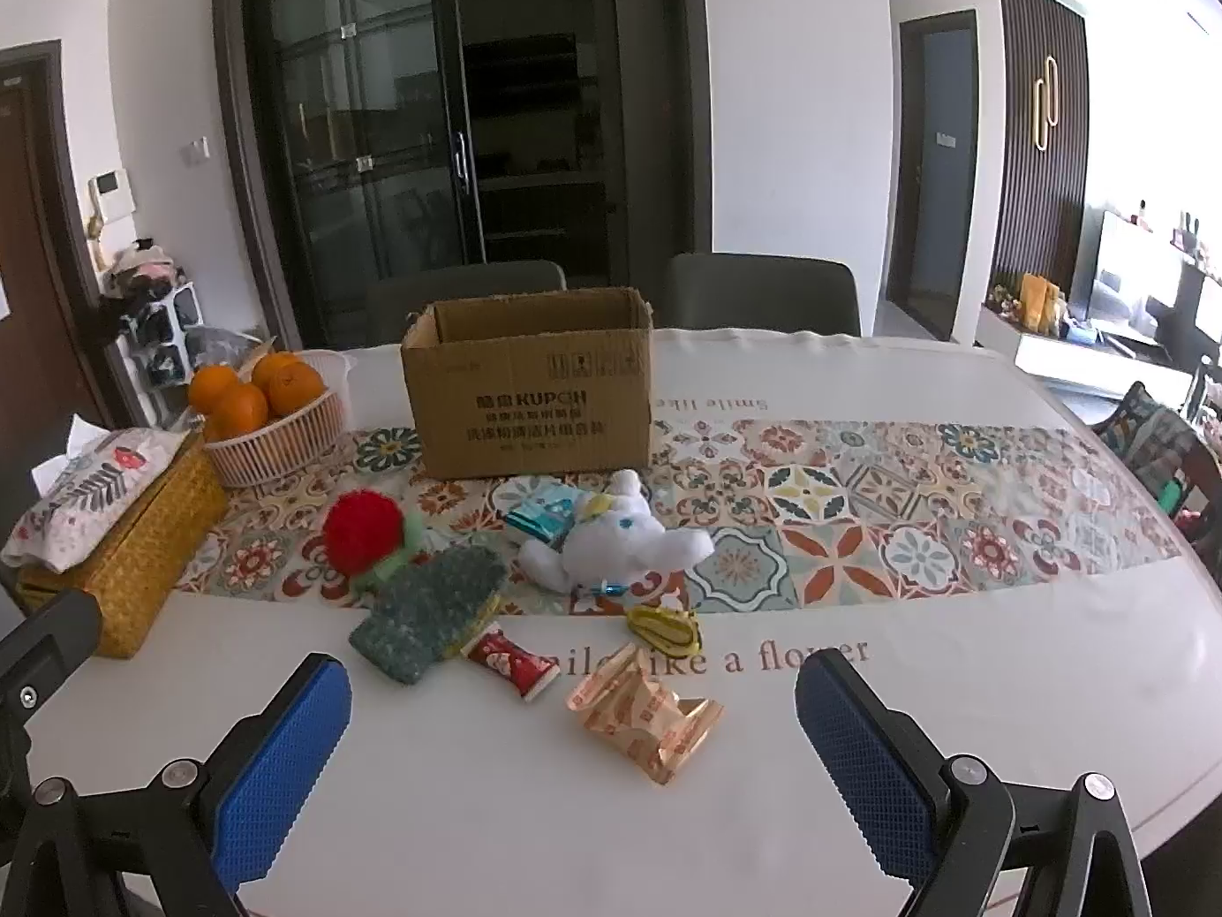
Suppose a person claims the blue packet at pixel (542, 514) is farther from the lens than the orange-white packet at pixel (648, 717). Is that person wrong or right?
Answer: Right.
To nest the yellow wrapper onto the red pompom, which horizontal direction must the yellow wrapper move as the camera sees it: left or right?
Answer: Left.
Relative to the red pompom, is steering to the left a move away from or toward it?
Answer: Toward.
When a scanner sweeps this picture from top to bottom, does it reach the red pompom later than the orange-white packet at pixel (648, 717)?
Answer: No.
